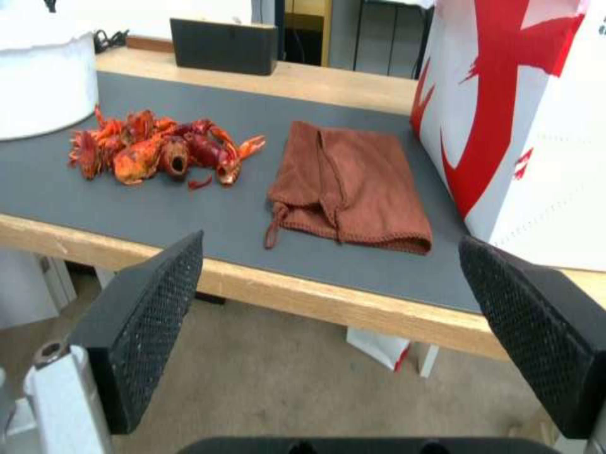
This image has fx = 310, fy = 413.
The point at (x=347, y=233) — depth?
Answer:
The point at (x=347, y=233) lies at roughly 29.6 cm from the camera.
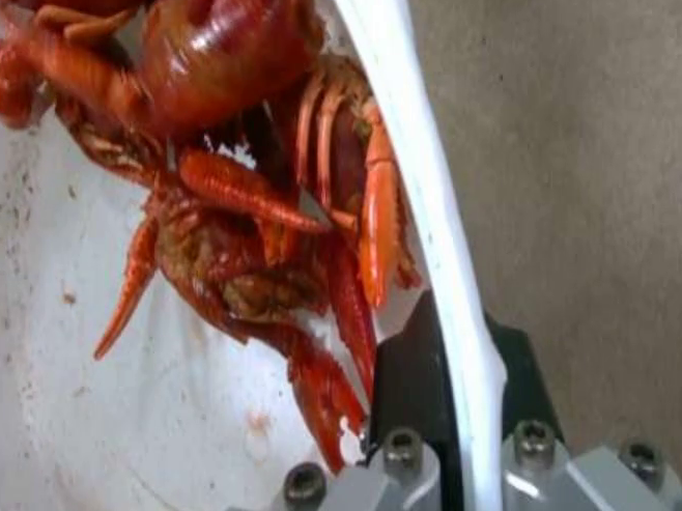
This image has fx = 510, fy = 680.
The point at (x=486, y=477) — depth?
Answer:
The point at (x=486, y=477) lies at roughly 9.3 cm from the camera.
